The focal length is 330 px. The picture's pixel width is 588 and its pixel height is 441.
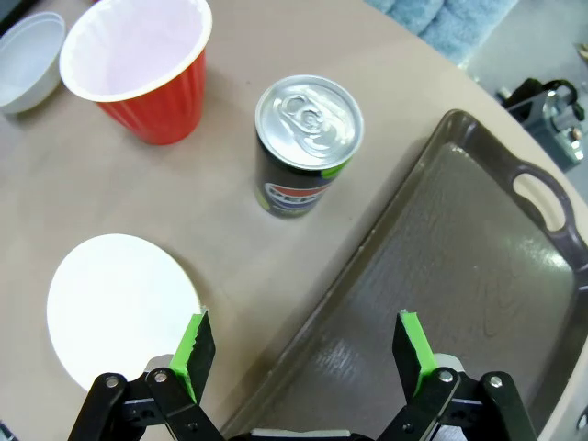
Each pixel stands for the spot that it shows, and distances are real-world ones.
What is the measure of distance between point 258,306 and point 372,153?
156mm

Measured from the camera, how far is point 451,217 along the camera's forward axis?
10.70 inches

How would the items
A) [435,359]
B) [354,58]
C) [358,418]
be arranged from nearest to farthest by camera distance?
[435,359], [358,418], [354,58]

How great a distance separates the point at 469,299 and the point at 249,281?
18.8 cm

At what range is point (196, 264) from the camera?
24.3 centimetres

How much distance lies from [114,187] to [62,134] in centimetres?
8.3

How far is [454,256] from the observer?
0.266 meters

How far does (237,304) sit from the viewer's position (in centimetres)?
24.2

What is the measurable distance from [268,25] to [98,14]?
176 mm

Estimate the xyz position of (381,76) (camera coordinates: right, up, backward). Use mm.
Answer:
(79, 144, -290)

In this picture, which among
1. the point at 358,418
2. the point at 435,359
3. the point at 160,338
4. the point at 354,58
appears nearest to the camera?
the point at 435,359

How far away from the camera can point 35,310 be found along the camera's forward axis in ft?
0.711

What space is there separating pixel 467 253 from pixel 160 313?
249 mm

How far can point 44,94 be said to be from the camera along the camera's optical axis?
22.7 cm

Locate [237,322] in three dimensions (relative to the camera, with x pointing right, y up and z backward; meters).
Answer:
(-0.046, -0.071, -0.240)

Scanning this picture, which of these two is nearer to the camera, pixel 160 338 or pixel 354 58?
pixel 160 338

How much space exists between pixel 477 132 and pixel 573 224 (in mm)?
161

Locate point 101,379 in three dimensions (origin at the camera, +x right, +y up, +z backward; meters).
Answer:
(-0.061, -0.047, -0.083)

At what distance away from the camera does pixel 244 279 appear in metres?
0.245

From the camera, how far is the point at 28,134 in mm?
238

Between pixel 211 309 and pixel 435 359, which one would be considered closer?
pixel 435 359

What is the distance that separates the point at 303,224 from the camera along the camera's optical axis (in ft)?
0.845
